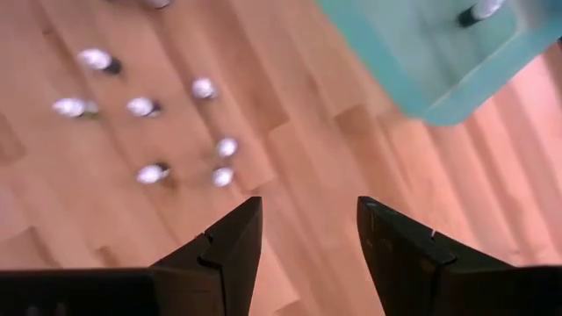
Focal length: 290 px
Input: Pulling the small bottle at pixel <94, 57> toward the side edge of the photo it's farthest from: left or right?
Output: right
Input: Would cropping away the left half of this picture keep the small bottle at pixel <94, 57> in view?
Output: no
